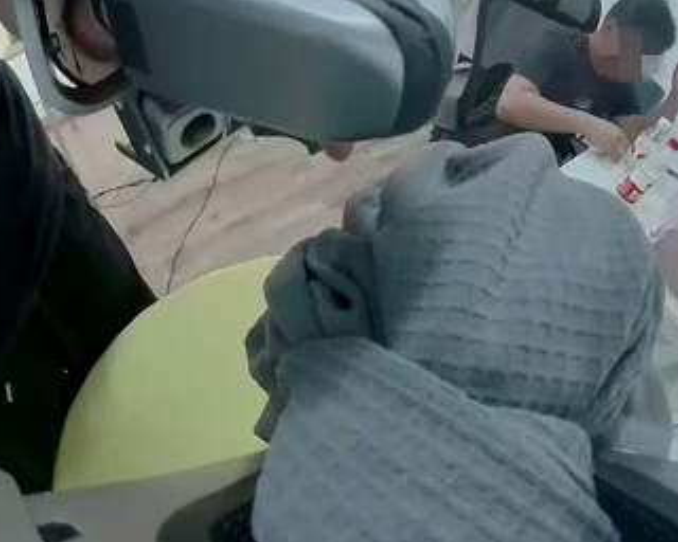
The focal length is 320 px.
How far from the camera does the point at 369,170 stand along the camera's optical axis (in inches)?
70.21

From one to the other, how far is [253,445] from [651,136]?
1045 mm

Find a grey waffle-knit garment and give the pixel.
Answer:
[460, 382]

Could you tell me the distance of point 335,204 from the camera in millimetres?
1658

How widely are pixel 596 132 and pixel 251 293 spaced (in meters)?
0.949

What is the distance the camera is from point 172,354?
1.566 ft

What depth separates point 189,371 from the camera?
0.465m

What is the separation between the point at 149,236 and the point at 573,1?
6.858ft

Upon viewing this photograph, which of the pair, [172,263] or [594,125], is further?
[172,263]

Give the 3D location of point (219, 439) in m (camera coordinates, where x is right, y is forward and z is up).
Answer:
(-0.172, 0.417, -0.221)

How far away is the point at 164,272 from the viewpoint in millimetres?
1505

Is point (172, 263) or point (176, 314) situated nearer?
point (176, 314)

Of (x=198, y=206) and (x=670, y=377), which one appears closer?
(x=670, y=377)

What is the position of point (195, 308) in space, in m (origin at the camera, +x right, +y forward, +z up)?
(-0.225, 0.513, -0.055)

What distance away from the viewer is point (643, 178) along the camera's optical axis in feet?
1.710

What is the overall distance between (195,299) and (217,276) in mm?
49

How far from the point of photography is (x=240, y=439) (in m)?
0.416

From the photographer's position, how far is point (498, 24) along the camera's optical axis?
950mm
